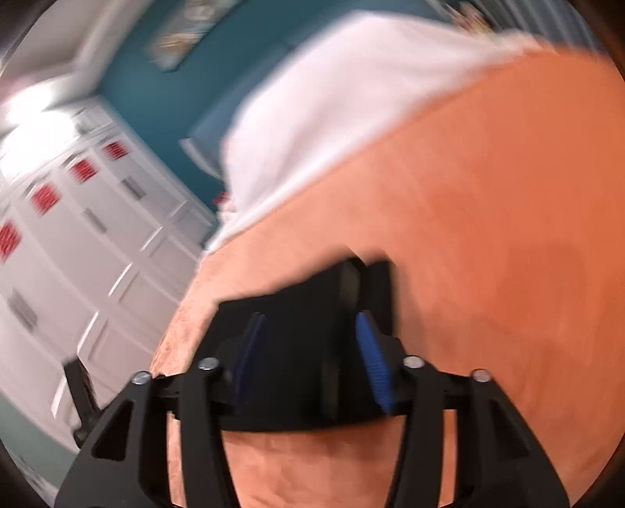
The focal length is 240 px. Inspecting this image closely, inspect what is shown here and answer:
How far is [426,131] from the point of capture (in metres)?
0.39

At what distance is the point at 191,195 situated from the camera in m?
2.11

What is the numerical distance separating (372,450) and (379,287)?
0.14 m

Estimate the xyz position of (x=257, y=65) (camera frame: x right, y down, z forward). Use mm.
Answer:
(-353, -1380, 1293)

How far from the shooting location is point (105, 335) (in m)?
0.95

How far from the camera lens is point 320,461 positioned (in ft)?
0.47

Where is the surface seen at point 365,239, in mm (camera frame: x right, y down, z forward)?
(75, -26, 308)

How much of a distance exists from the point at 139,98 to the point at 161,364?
2447mm

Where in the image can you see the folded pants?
[304, 312]

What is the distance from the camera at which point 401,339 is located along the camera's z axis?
0.597ft

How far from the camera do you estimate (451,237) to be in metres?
0.21

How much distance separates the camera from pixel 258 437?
0.20m

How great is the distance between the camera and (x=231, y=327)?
0.986 feet

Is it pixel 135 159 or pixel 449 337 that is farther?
pixel 135 159

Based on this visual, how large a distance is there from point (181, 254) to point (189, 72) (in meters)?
1.56

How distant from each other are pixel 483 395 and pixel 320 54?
0.94 metres

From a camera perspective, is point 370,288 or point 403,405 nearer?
point 403,405

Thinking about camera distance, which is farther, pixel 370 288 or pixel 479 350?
pixel 370 288
